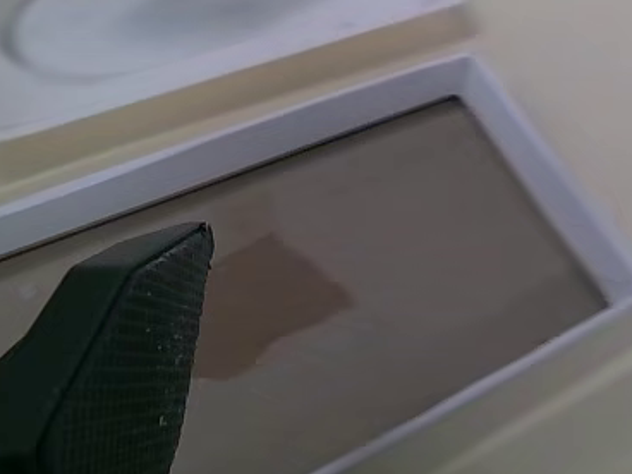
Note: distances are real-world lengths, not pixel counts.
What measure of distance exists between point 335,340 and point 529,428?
55 millimetres

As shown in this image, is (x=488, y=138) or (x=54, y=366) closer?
(x=54, y=366)

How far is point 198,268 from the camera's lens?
3.90 inches

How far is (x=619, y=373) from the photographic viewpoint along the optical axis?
0.181m

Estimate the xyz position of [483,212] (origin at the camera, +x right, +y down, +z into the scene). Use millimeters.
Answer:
(52, -8, 206)

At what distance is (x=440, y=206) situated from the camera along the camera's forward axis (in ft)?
0.675

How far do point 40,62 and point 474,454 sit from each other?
0.181 m

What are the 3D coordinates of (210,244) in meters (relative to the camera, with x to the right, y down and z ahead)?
(-0.016, 0.001, 0.106)

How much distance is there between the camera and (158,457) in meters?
0.081

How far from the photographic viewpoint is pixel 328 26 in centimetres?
24.2

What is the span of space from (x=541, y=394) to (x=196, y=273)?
117 millimetres

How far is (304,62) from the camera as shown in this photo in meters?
0.233

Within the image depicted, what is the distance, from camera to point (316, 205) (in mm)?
204

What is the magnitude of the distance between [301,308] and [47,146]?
0.094 m

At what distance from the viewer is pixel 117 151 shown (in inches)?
8.30

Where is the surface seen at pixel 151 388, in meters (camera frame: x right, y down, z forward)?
(-0.018, 0.017, 0.080)

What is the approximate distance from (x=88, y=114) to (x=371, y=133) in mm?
89

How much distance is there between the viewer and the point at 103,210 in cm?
19.9

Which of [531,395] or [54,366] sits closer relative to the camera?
[54,366]

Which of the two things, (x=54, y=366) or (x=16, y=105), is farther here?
(x=16, y=105)

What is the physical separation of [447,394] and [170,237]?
0.107m
